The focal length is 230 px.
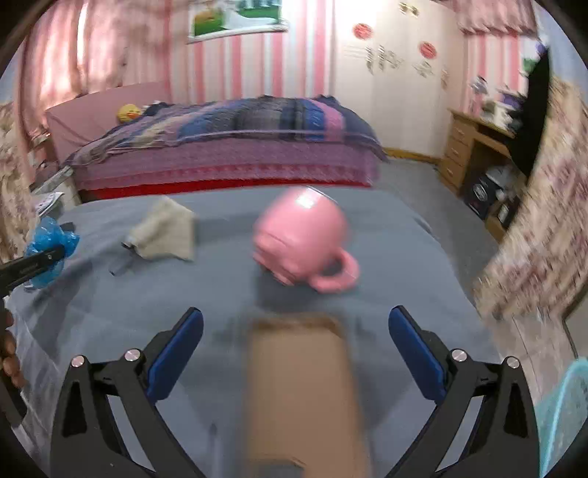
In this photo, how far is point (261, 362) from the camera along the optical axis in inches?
5.83

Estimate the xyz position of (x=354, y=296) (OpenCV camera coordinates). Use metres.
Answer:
(0.056, 0.051, 0.202)

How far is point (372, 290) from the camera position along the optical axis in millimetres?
206

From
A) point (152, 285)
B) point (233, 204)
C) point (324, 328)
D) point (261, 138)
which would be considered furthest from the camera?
point (261, 138)

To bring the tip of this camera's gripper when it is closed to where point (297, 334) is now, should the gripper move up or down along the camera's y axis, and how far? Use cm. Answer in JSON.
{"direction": "down", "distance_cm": 3.6}

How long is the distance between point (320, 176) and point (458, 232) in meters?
0.96

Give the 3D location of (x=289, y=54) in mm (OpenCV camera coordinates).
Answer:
(-59, -2287, 2081)

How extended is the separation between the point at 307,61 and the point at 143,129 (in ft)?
7.04

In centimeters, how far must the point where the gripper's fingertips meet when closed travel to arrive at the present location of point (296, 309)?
6.6

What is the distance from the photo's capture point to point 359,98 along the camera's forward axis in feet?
6.28

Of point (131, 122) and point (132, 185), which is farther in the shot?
point (131, 122)

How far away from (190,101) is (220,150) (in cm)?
232.4

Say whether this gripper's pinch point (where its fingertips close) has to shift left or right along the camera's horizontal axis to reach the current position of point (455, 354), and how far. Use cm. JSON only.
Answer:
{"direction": "right", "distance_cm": 6.0}

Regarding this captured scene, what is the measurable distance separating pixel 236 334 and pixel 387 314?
0.429ft

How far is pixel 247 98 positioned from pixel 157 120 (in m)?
1.45

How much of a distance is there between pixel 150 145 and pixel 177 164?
0.20 meters

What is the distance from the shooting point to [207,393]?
127 millimetres

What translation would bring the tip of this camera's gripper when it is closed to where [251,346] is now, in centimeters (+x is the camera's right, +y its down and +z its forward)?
(-3.4, 4.3, 2.6)

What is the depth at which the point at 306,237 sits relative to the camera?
18.5cm

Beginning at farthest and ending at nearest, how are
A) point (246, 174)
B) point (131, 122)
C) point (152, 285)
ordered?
point (131, 122) → point (246, 174) → point (152, 285)

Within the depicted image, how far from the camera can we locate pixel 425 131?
80.08 inches

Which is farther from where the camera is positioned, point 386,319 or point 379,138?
point 379,138

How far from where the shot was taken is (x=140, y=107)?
5.944 feet

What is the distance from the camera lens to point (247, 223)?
0.28 m

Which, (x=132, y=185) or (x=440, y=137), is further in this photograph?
(x=440, y=137)

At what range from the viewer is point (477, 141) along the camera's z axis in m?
1.23

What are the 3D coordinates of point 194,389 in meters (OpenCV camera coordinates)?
(-0.073, 0.109, 0.128)
